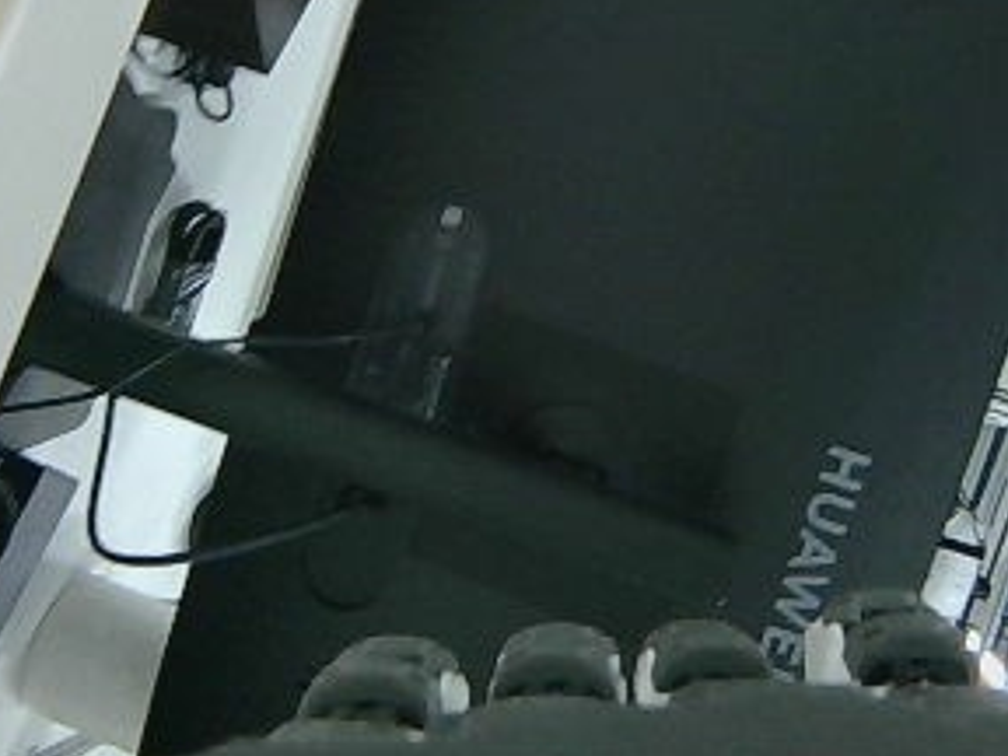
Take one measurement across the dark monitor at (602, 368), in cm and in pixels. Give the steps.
Actual size ~ 31.2 cm
Opposite edges: (282, 270), (961, 478)
Size in pixels = sqrt((961 - 282)**2 + (478 - 270)**2) = 710 px
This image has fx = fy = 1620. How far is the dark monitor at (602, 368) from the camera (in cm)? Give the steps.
Depth = focal length * actual size / size in pixels = 1620 * 31.2 / 710 = 71.2 cm
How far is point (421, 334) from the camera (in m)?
0.724
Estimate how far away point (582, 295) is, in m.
0.707
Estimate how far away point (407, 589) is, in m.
0.729
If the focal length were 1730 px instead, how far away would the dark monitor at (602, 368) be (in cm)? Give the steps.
Depth = focal length * actual size / size in pixels = 1730 * 31.2 / 710 = 76.0 cm
